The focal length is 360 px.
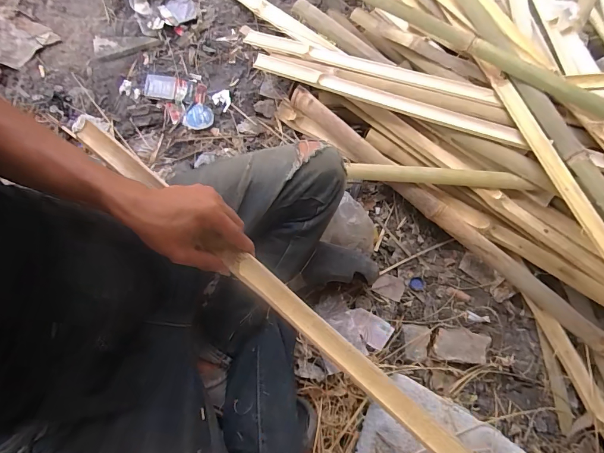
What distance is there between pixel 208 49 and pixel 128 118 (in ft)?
0.836

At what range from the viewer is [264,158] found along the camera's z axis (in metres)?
0.596

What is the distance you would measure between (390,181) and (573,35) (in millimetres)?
589

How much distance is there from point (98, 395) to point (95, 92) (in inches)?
27.35

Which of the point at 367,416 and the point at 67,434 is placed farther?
the point at 367,416

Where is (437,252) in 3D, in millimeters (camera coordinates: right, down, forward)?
(305, 58, 809)

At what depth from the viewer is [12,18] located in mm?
834

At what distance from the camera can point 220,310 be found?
626 millimetres

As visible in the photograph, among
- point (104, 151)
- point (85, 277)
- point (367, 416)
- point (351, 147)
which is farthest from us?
point (351, 147)

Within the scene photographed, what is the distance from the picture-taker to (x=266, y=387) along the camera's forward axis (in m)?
0.608

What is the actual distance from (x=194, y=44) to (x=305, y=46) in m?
0.281

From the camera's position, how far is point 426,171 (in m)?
0.740

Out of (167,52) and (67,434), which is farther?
(167,52)

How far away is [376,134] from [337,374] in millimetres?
513

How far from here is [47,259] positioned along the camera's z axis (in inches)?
16.44

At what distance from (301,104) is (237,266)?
505 millimetres

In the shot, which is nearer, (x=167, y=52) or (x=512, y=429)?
(x=512, y=429)

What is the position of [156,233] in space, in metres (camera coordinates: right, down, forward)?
(-0.156, 0.007, 0.386)

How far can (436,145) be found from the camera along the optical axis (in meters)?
0.764

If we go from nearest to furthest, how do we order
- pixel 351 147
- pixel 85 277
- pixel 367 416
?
1. pixel 85 277
2. pixel 367 416
3. pixel 351 147

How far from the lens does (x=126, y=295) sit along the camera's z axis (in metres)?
0.454

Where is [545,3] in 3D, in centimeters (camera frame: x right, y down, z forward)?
(60.0, -54.8, 88.5)

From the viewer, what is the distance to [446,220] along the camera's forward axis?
75.4 cm
